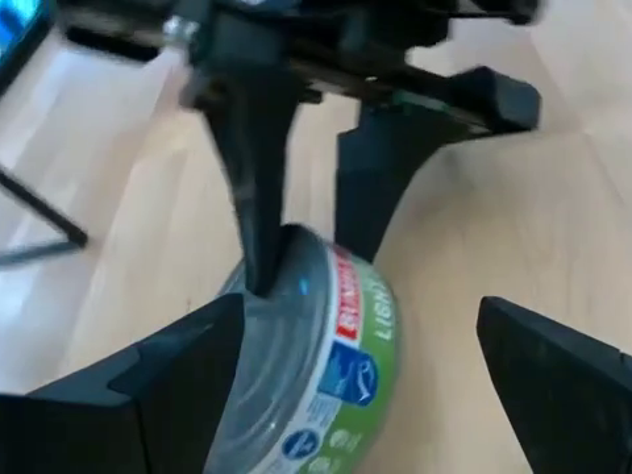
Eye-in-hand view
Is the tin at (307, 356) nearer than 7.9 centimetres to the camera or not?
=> no
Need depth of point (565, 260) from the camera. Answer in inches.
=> roughly 6.6 inches
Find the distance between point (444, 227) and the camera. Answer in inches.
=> roughly 7.7 inches
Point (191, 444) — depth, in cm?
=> roughly 7.5 centimetres
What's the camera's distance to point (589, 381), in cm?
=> roughly 6.8 centimetres
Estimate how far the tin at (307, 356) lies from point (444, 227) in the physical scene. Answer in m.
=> roughly 0.109 metres
